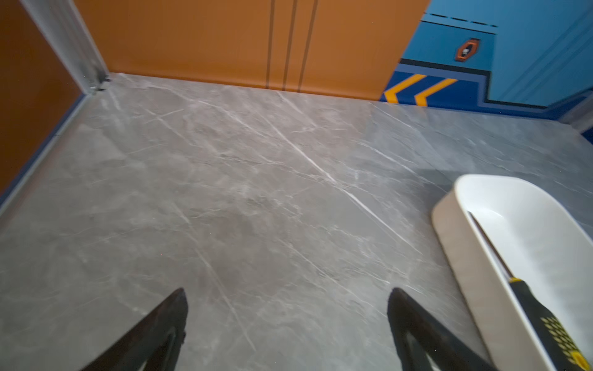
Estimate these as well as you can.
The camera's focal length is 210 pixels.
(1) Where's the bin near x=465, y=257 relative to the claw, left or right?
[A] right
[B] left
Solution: [A]
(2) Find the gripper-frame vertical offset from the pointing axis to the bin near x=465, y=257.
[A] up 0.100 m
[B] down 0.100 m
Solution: [B]
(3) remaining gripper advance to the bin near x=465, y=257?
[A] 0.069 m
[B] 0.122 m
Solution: [B]
